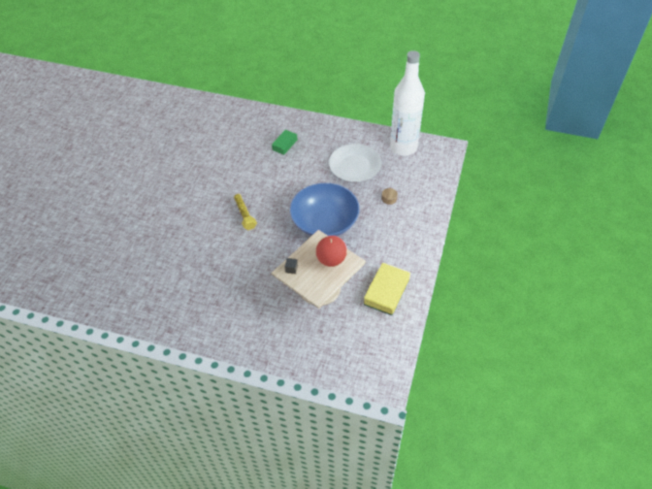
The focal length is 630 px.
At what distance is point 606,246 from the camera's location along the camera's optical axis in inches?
100.51

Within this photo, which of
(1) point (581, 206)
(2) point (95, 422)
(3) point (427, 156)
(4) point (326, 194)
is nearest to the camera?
(2) point (95, 422)

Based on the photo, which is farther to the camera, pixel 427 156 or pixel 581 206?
pixel 581 206

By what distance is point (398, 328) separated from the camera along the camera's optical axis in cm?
141.0

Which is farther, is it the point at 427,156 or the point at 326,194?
the point at 427,156

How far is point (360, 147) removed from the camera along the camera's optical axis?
1744 mm

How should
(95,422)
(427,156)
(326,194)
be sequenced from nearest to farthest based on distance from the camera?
(95,422) < (326,194) < (427,156)

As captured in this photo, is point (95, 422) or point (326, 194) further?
point (326, 194)

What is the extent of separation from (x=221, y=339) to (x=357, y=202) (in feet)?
1.54

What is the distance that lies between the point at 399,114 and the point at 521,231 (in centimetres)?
119.0

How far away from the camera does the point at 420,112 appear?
163.9cm

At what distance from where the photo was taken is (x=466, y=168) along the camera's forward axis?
2.84 meters

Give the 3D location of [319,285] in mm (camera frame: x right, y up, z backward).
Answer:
(-13, -89, -1379)

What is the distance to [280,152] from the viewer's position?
1748 millimetres

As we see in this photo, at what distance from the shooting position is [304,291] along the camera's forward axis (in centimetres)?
137.1

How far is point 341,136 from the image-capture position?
179.2 cm

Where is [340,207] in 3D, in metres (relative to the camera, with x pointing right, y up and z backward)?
(0.036, 0.096, -1.617)

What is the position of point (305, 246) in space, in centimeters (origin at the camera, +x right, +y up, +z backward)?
(-4.7, -0.5, -144.5)

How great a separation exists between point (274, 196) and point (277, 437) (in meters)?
0.85

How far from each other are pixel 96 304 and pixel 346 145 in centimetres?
76.9

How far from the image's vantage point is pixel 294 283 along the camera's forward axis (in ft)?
4.54

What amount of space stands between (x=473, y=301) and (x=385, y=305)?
42.94 inches

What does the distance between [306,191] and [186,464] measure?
0.72 metres
